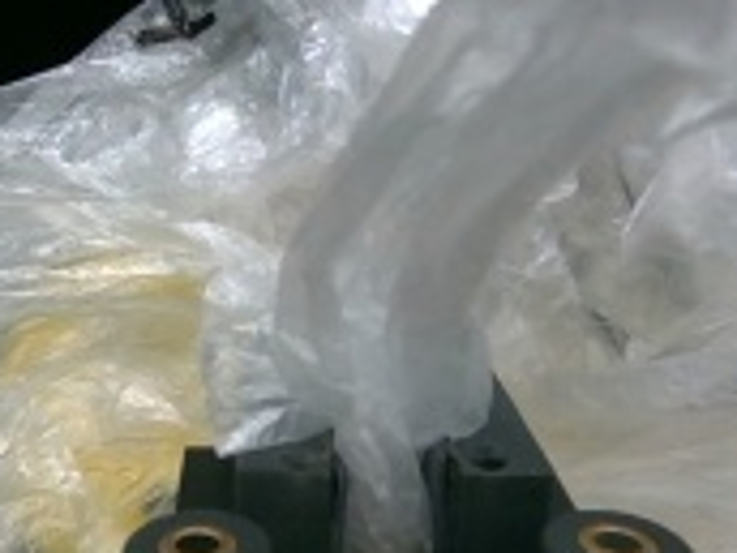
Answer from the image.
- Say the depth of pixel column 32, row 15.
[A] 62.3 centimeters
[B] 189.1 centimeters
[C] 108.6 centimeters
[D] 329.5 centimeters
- [C] 108.6 centimeters
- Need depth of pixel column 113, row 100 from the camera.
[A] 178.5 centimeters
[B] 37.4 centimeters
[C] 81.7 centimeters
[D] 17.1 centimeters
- [D] 17.1 centimeters
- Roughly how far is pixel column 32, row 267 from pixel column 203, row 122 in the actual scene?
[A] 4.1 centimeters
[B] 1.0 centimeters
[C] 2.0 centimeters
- [A] 4.1 centimeters
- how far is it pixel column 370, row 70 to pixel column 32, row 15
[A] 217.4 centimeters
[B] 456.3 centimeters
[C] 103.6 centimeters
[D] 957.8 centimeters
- [C] 103.6 centimeters
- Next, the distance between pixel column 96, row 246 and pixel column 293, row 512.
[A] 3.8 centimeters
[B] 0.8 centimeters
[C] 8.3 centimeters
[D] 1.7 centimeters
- [C] 8.3 centimeters
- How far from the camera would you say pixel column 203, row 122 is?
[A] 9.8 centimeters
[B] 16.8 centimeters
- [B] 16.8 centimeters
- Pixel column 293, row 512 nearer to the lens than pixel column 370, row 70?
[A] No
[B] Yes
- [B] Yes
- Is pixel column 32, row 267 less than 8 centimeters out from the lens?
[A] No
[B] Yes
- [A] No
